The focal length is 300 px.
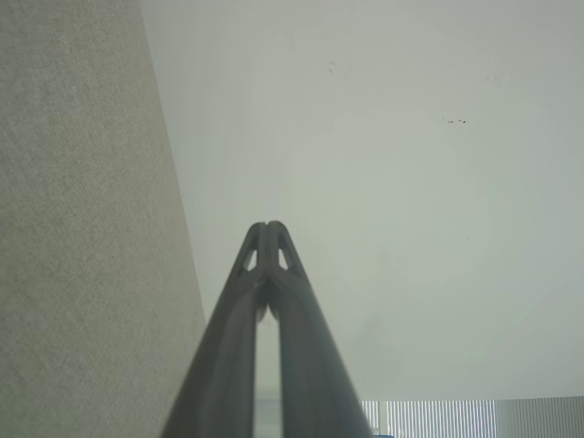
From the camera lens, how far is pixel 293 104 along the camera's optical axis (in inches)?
21.70

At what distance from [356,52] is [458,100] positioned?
0.217m

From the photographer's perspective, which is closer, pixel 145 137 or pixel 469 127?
pixel 145 137

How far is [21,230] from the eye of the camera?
0.152 metres

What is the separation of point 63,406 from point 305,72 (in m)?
0.538

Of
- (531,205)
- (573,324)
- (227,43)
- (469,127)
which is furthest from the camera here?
(573,324)

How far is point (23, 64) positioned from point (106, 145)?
0.085 m

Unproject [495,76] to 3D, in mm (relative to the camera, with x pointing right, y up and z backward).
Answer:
(367, 257, -532)

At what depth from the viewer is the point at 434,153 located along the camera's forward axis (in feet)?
2.018

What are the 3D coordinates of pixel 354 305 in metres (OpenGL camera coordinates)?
(0.180, -0.252, -0.883)

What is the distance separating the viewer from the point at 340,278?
822mm

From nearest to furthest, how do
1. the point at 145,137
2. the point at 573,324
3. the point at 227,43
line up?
1. the point at 145,137
2. the point at 227,43
3. the point at 573,324

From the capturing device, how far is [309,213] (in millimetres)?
697

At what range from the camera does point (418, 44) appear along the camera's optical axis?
50.2 centimetres

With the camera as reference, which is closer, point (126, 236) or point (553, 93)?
point (126, 236)

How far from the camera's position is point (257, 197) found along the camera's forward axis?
26.25 inches

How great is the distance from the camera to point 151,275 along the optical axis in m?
0.311

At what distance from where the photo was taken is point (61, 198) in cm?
18.0

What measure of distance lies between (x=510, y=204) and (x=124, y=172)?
767mm

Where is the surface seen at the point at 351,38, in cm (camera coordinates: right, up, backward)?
(10.0, 30.6, -49.2)

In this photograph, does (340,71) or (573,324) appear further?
(573,324)

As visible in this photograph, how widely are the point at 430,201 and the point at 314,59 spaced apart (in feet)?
1.304

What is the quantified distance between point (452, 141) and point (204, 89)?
494 millimetres
